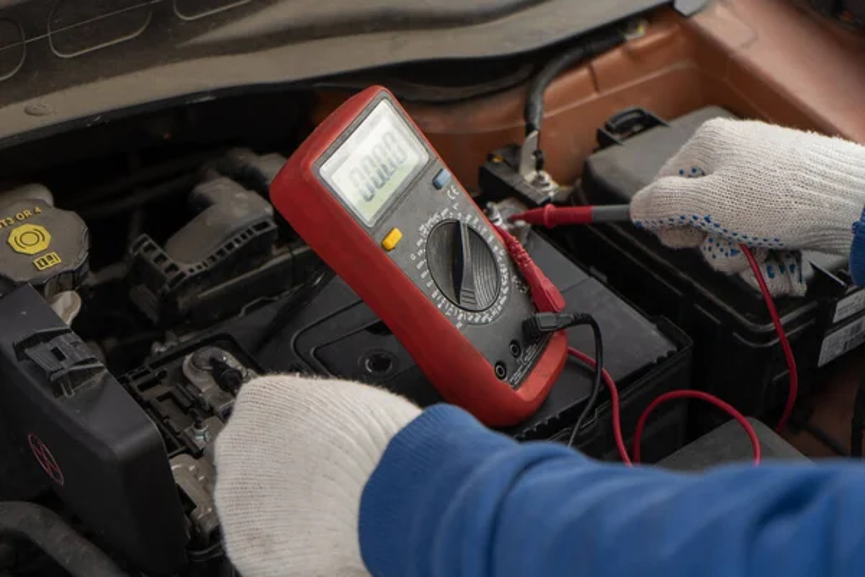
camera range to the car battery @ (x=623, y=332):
0.904 metres.
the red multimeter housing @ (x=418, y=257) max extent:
0.172 metres.
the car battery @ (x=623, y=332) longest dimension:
0.231 metres.
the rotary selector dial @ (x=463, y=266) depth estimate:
0.835 metres.
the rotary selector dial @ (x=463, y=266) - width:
0.044 metres.
